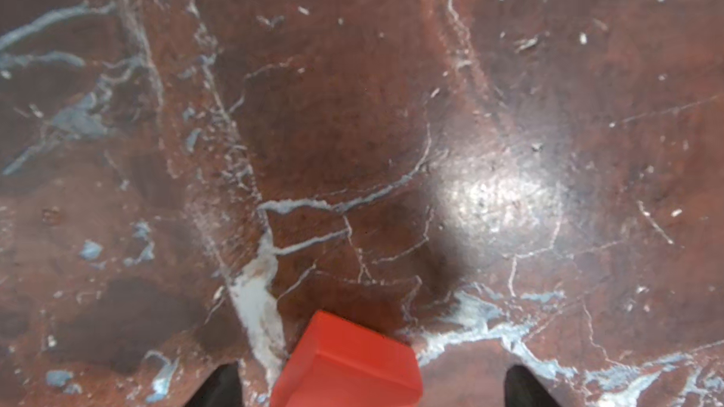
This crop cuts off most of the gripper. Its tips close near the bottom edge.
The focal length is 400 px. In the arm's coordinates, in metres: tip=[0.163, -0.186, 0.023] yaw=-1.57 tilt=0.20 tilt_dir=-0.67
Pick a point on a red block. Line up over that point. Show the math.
Red block: at (343, 394)
Going straight down, the gripper lands at: (371, 380)
Error right in the picture ≈ -0.007 m
Error up in the picture ≈ -0.003 m
Picture right, in the arm's axes = (cos(yaw), sin(yaw)) = (cos(-1.57), sin(-1.57)) = (0.001, -1.000)
Picture up, in the arm's axes = (-sin(yaw), cos(yaw)) = (1.000, 0.001)
Move = error right × picture right + error up × picture up = -0.007 × (0.001, -1.000) + (-0.003) × (1.000, 0.001) = (-0.003, 0.007) m
Goal = tip + move = (0.163, -0.186) + (-0.003, 0.007) = (0.160, -0.179) m
Length of the move = √((-0.003)² + 0.007²) = 0.008 m
Lined up already (within 0.02 m)? 0.008 < 0.02, so yes
